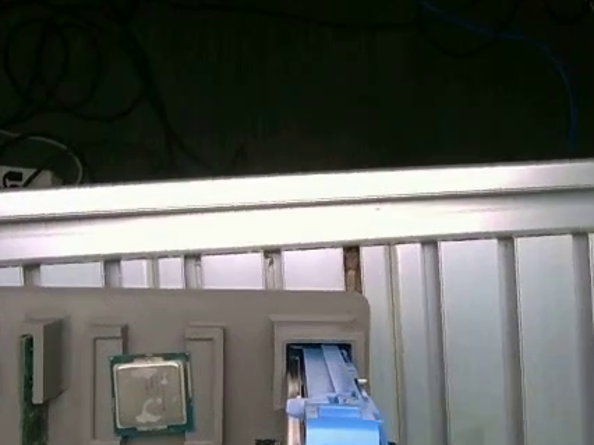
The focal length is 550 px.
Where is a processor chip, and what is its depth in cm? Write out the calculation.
Location: (151, 384)
Edges: (112, 396), (190, 392)
Size in pixels = sqrt((190 - 112)**2 + (396 - 392)**2) = 78 px
Physical size ~ 3.6 cm
Depth = focal length * physical size / size in pixels = 550 * 3.6 / 78 = 25.4 cm
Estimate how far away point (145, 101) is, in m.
1.091
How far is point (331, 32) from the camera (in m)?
1.103
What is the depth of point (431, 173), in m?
0.282
